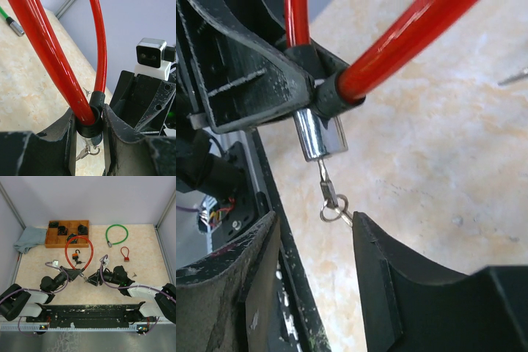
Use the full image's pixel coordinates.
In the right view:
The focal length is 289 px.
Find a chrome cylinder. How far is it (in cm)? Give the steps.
Position in the image: (320, 135)
Edges: (315, 114), (327, 155)
Apparent size = √((327 - 315)² + (155 - 114)²) = 43 px
True size ≈ 2.2 cm
Distance = focal length · true size / apparent size = 289 · 2.2 / 43 = 14.8 cm
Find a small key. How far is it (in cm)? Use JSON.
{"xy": [329, 192], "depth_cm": 15.4}
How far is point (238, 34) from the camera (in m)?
0.15
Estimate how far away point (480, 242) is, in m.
0.23
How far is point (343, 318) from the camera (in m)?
0.27
